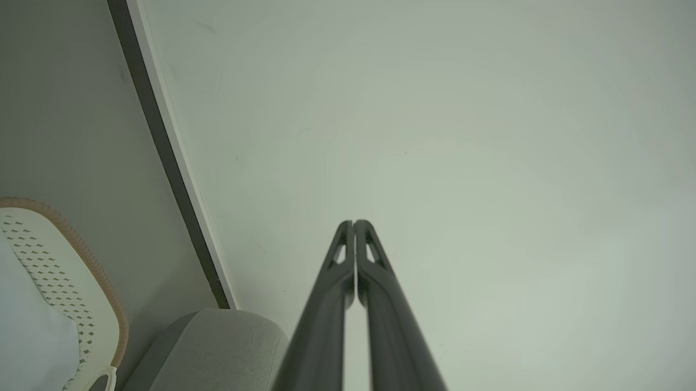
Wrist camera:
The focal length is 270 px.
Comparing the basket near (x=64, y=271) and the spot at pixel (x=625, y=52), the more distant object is the spot at pixel (x=625, y=52).
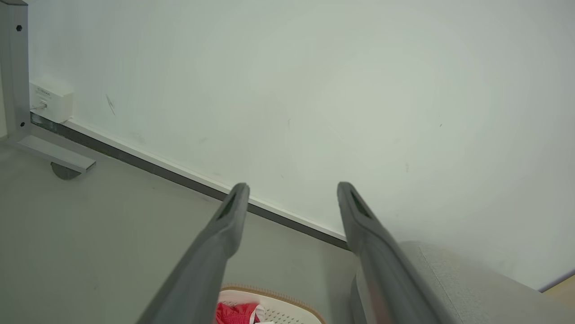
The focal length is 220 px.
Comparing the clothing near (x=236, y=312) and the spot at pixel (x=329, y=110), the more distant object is the spot at pixel (x=329, y=110).
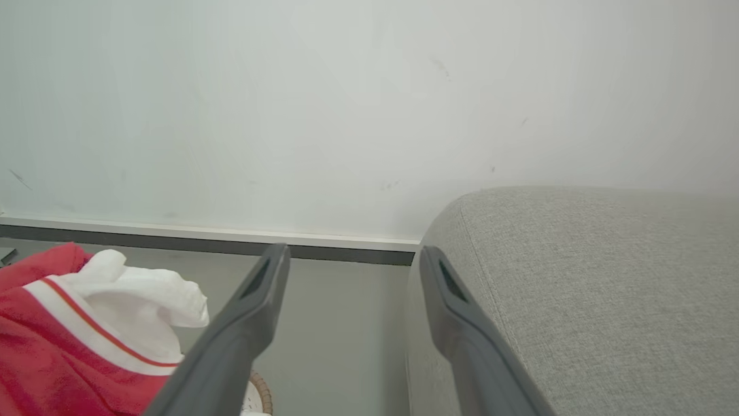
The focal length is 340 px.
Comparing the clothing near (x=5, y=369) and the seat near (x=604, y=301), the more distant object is the seat.
